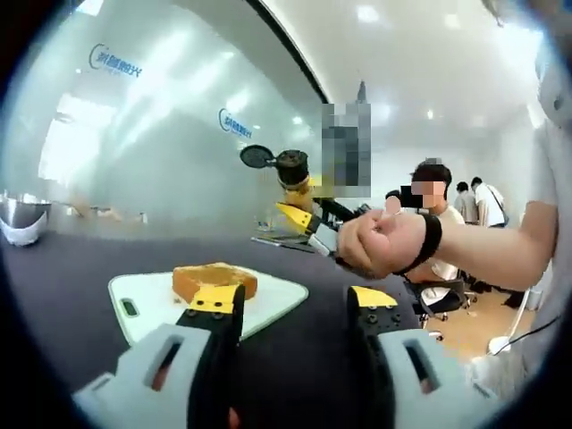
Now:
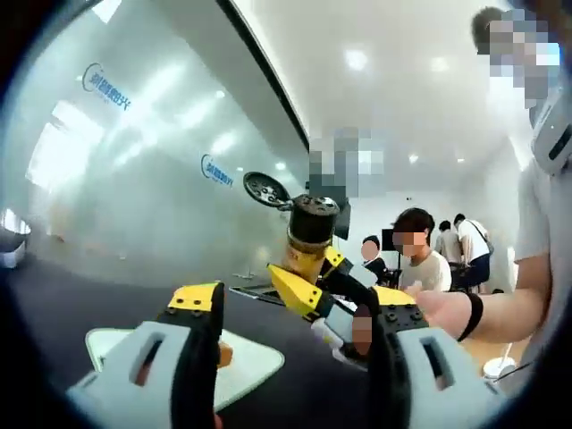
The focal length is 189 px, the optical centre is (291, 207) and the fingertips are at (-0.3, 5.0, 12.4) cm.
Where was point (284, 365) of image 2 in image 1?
[309, 296]
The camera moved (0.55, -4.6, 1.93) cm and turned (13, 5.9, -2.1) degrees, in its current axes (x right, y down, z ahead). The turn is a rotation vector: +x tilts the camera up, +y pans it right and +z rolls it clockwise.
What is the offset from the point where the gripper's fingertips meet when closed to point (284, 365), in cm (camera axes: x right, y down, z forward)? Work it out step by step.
In image 1: (309, 296)
Lens distortion: too large to triangulate
Depth by eye ~ 22.7 cm
Right of the camera ~ -1.1 cm
Down from the camera ~ 25.6 cm
Offset = (right, down, depth) - fingertips = (-1.1, 25.6, 22.7) - (-0.3, 5.0, 12.4) = (-0.8, 20.6, 10.3) cm
Would closing now pinch that exact spot? no
